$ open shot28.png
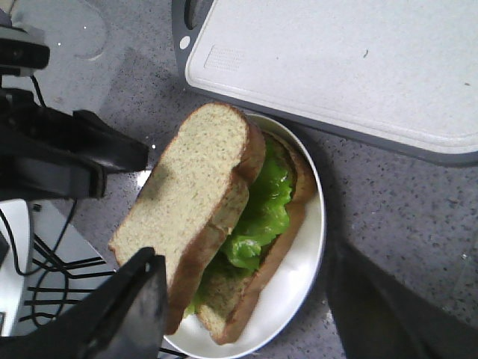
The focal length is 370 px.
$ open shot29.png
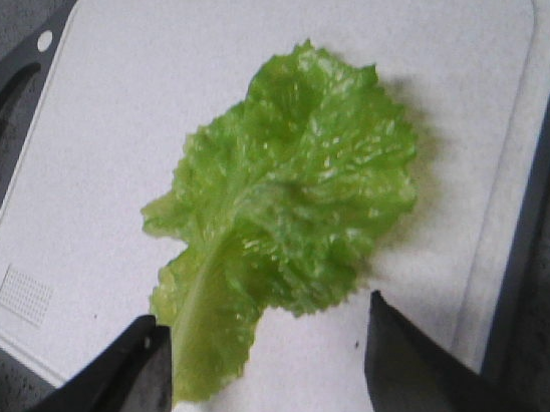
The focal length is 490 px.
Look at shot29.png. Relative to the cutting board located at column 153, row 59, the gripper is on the right.
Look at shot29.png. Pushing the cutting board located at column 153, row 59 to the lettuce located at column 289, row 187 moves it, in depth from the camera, closer
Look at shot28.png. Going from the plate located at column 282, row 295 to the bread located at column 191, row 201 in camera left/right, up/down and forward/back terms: 5.9 centimetres left, 6.3 centimetres up and 1.0 centimetres back.
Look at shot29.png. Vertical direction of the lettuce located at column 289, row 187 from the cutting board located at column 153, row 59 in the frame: down
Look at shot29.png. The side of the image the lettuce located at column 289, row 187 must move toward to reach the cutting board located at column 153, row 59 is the left.
